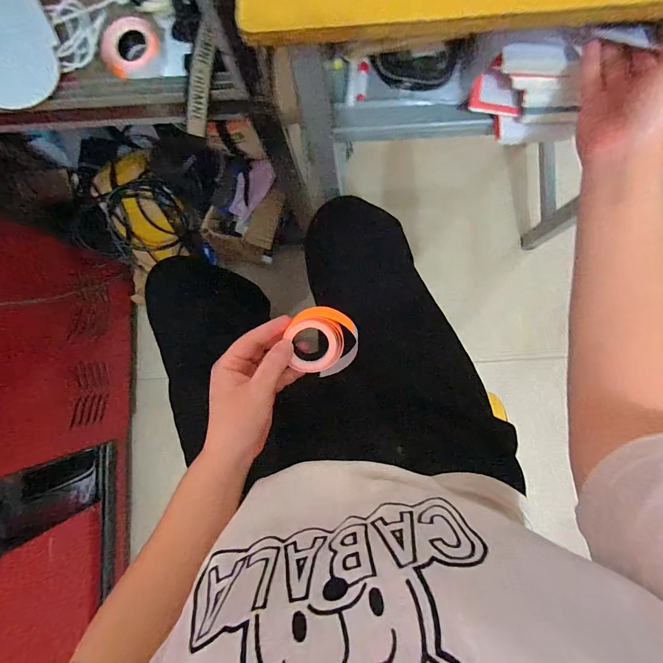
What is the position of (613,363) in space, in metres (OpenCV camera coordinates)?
(0.229, 0.026, 0.286)

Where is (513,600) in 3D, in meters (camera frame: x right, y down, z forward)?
(0.092, 0.136, 0.178)

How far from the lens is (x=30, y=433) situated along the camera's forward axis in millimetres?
745

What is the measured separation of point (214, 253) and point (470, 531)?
847 millimetres

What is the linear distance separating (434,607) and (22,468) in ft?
2.97

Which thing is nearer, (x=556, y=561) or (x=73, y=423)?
(x=556, y=561)

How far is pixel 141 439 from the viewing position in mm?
1050

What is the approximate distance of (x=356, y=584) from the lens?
0.661 feet

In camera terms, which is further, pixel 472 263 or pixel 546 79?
pixel 472 263

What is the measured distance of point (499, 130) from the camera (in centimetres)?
41.5

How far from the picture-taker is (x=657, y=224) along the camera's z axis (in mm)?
287

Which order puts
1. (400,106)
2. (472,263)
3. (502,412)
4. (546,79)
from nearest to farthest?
1. (546,79)
2. (400,106)
3. (502,412)
4. (472,263)

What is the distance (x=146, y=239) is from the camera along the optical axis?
809mm

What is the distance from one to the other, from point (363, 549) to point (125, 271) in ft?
3.16

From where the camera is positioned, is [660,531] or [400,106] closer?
[660,531]

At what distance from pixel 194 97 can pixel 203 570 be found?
1.514 ft

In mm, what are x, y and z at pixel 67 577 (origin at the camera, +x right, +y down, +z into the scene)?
(-596, 554, 793)

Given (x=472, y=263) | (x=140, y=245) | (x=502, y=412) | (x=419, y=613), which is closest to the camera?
(x=419, y=613)

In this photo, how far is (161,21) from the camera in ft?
1.32

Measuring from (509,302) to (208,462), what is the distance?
85.1 centimetres

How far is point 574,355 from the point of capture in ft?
1.04

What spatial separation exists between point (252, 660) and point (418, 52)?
0.57 meters

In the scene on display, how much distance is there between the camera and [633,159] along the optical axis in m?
0.29
